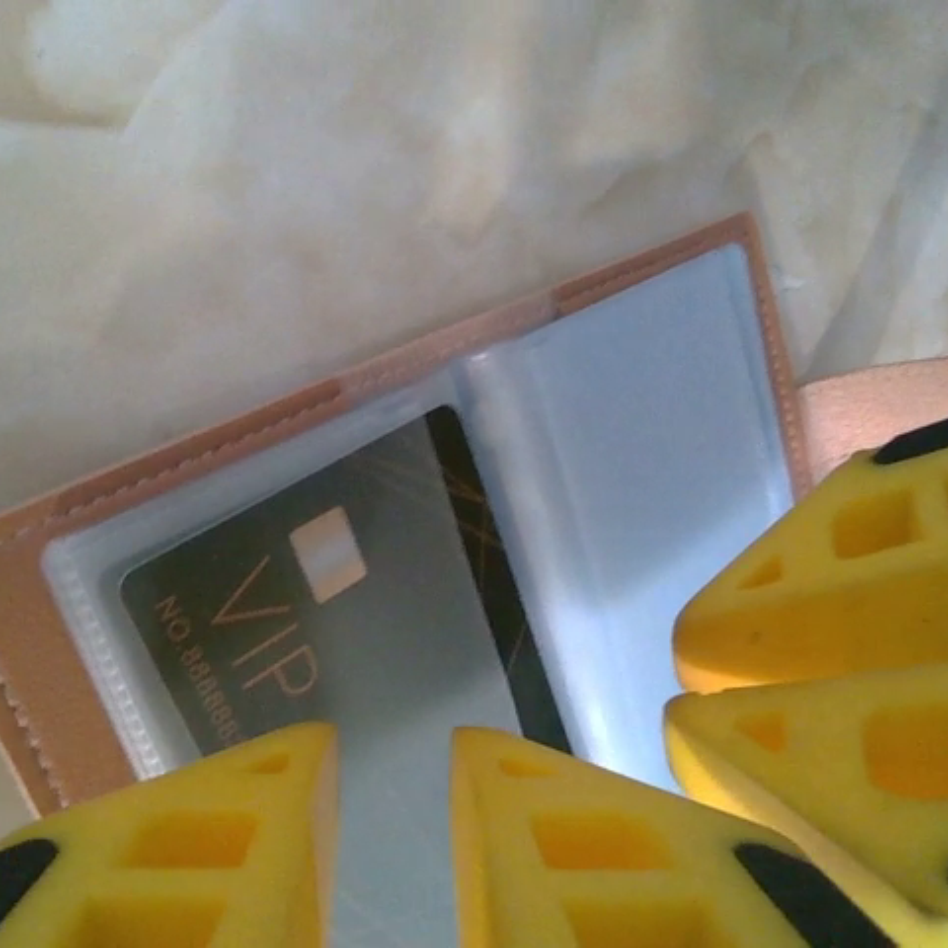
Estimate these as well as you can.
Gripper-frame vertical error to the black VIP card? Answer in a sentence. Answer: Shift 10mm up to line up.
How far does the hand need to go straight ahead to be even with the black VIP card? Tell me briefly. Answer: 19mm.
Could you work out how far sideways the hand must move to line up with the black VIP card? Tell me briefly. Answer: Something like 6mm left.
